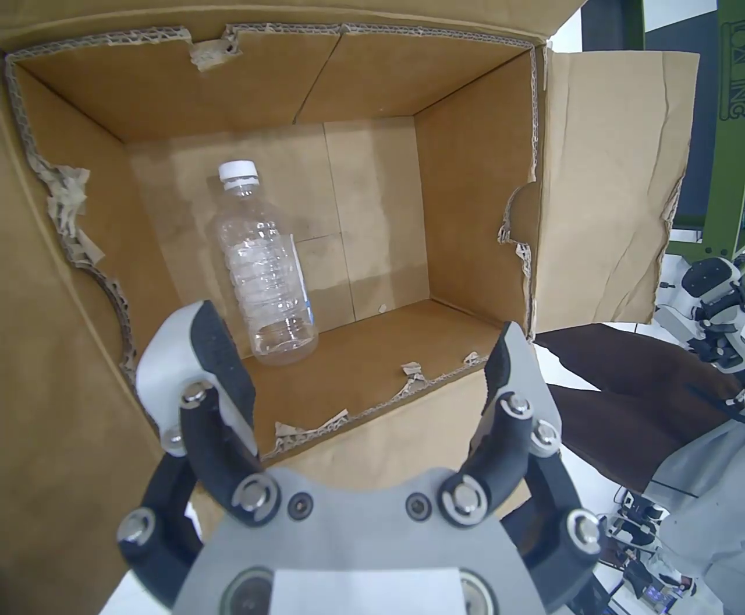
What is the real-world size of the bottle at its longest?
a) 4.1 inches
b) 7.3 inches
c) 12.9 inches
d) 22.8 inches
b) 7.3 inches
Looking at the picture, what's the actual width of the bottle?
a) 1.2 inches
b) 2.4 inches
b) 2.4 inches
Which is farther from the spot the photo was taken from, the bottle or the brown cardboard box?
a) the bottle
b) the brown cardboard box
b) the brown cardboard box
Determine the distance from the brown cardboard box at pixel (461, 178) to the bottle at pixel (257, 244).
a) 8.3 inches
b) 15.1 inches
a) 8.3 inches
